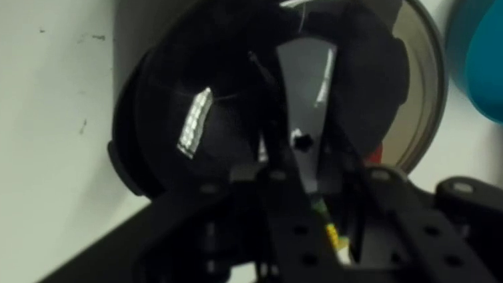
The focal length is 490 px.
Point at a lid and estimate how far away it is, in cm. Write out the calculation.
Location: (297, 64)
Opposite edges: (134, 110), (440, 48)
Apparent size = √((440 − 134)² + (110 − 48)²) = 312 px
Physical size ≈ 10.9 cm
Distance = focal length × physical size / apparent size = 490 × 10.9 / 312 = 17.1 cm
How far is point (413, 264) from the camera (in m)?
0.09
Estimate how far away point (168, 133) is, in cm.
17.4
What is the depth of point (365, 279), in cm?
9.3
